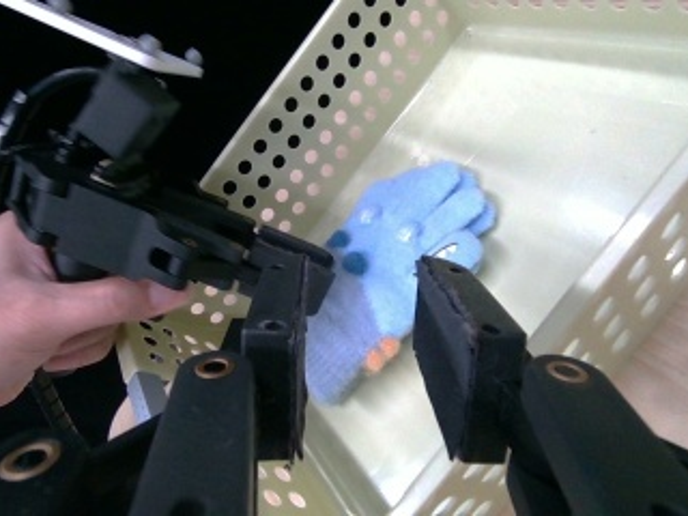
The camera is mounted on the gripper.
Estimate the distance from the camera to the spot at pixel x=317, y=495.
22.0cm
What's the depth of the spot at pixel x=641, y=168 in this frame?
20.4cm
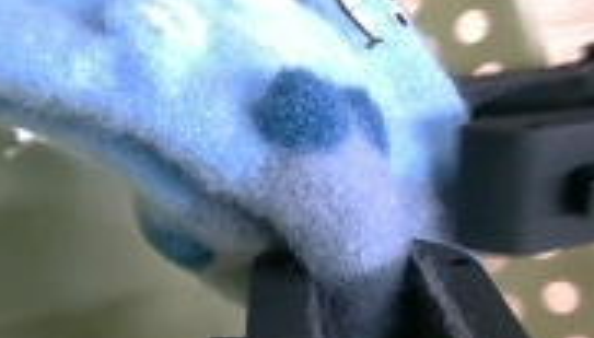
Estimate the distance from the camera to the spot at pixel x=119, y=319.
17.2cm
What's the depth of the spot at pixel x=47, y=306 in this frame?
16.0cm
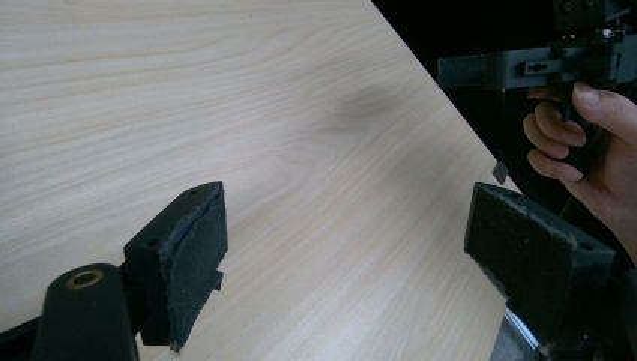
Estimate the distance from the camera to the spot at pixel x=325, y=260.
24.3cm
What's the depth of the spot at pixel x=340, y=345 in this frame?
21.9cm
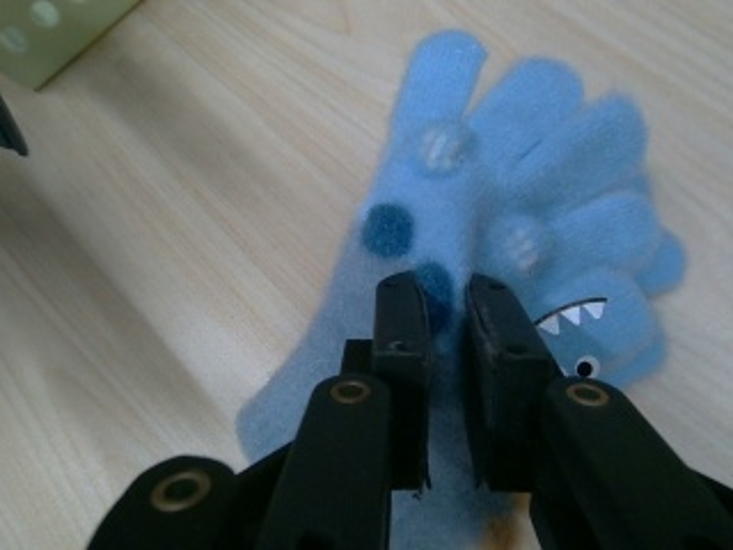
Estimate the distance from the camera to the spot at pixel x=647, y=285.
14.3cm
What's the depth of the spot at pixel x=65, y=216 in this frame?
19.7cm
